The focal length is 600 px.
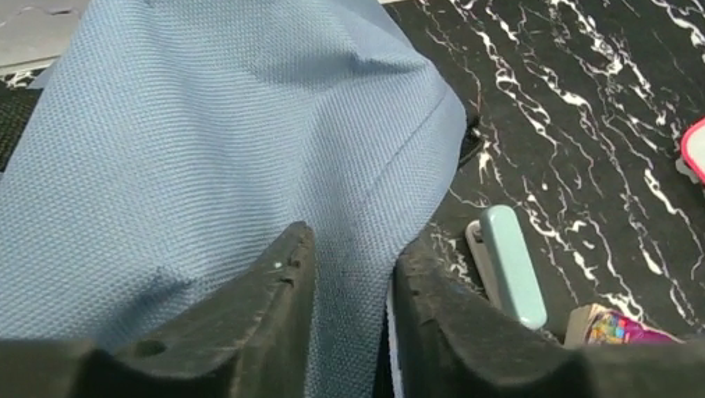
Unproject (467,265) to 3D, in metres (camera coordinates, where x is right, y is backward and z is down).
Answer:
(0.102, -0.535, 0.058)

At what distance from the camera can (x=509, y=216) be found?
50.3cm

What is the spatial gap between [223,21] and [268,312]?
92mm

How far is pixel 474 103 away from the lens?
0.61m

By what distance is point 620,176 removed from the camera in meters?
0.61

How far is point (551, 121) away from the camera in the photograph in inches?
24.54

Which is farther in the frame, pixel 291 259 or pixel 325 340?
pixel 325 340

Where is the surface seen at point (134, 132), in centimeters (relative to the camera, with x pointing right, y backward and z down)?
(-4.9, -13.7, -1.5)

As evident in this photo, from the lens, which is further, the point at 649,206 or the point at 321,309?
the point at 649,206

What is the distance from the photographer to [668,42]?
2.324 feet

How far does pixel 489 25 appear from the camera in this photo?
2.192 feet

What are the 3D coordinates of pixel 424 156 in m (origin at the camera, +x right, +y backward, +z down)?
(0.018, -0.152, -0.011)

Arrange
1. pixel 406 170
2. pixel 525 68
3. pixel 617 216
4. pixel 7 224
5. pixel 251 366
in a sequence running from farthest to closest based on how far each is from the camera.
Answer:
pixel 525 68, pixel 617 216, pixel 406 170, pixel 7 224, pixel 251 366

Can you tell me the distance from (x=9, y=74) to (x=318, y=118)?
0.49m

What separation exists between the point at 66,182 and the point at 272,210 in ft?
0.15

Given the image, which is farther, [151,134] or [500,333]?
[151,134]

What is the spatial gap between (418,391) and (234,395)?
0.04 metres

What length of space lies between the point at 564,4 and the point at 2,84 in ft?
1.99

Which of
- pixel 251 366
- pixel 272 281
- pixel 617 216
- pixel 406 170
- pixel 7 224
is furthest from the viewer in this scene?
pixel 617 216

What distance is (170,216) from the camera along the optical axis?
134mm

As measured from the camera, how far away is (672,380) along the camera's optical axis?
3.3 cm

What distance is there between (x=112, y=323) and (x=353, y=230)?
0.06 m

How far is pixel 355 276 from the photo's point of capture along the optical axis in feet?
0.45
